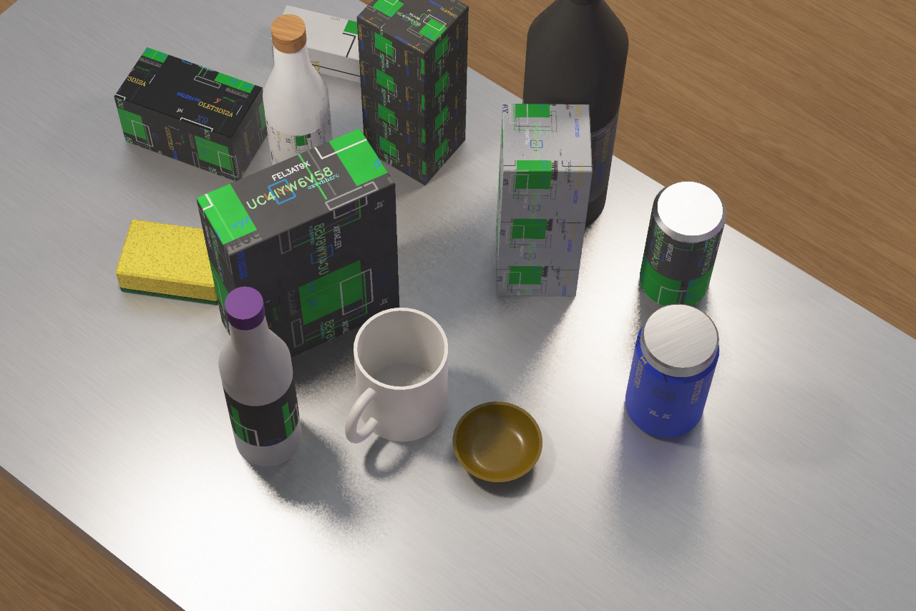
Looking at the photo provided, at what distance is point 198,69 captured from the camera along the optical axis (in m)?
1.667

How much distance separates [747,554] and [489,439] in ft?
0.811

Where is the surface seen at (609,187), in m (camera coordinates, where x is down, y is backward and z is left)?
(-0.116, -1.690, -0.149)

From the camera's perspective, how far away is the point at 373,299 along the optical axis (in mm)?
1577

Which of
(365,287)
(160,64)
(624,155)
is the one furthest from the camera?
(624,155)

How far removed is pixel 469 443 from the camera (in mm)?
1537

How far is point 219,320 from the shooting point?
1607 mm

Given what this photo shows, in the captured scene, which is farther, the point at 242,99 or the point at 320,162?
the point at 242,99

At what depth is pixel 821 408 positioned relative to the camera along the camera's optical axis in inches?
61.61

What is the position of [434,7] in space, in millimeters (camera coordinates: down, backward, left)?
(-267, -1544, 21)

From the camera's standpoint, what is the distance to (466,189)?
5.534 feet

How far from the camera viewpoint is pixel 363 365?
153.8 cm

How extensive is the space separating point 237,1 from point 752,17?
4.650 feet

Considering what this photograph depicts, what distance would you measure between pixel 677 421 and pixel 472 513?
0.648 ft

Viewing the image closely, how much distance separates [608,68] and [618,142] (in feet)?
4.597

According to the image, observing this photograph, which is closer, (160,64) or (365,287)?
(365,287)

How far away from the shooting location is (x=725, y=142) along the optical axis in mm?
2860
